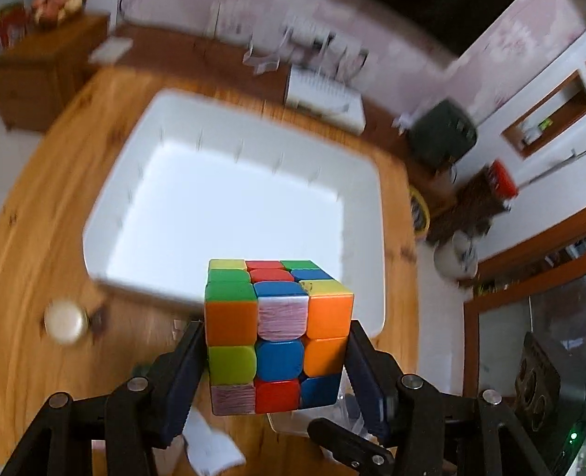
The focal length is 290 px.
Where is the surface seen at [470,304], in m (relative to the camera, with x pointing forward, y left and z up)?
(1.425, -1.059, -0.371)

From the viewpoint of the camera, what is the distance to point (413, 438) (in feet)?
0.169

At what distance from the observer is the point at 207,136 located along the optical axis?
356 mm

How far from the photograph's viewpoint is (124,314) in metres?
0.257

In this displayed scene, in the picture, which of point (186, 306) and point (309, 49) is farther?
point (309, 49)

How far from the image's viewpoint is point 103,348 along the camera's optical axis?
0.761 ft

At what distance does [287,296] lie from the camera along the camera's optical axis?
99 mm

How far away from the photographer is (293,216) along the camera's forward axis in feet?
1.287

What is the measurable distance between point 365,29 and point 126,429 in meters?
1.265

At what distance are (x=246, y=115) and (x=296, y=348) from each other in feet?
0.990

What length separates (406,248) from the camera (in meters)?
0.469

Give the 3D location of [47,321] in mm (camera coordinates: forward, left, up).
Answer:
(202, 250, -82)

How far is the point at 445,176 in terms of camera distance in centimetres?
122.8

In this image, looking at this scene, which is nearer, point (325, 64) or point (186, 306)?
point (186, 306)

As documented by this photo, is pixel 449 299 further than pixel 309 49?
Yes

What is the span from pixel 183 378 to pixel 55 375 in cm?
26.1

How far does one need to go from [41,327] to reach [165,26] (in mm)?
1268

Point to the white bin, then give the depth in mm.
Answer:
[131,175], 280 mm
